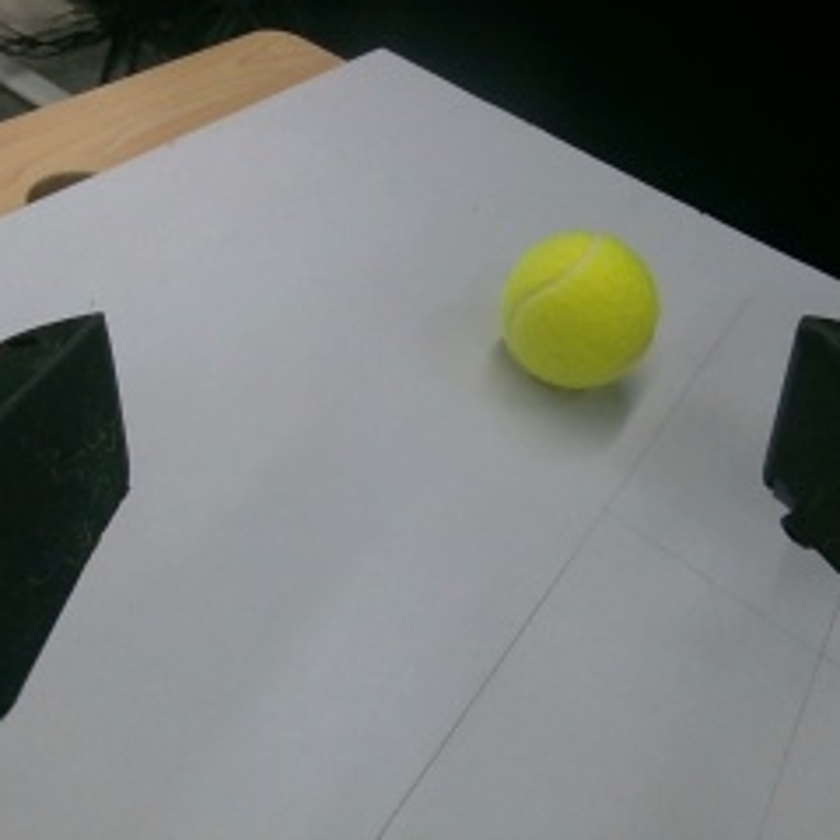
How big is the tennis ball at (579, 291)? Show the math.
Physical span ≈ 6.3 cm
Endpoints: (579, 232), (579, 386)
Span in pixels = 386 − 232 = 154 px
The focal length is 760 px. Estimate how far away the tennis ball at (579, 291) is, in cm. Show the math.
Distance from the camera = focal length × physical span / span in pixels = 760 × 6.3 / 154 = 31.1 cm
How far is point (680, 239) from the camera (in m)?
0.447
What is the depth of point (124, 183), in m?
0.389
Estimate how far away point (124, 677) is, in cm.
23.1
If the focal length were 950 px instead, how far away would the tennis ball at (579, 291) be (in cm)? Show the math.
Distance from the camera = focal length × physical span / span in pixels = 950 × 6.3 / 154 = 38.9 cm
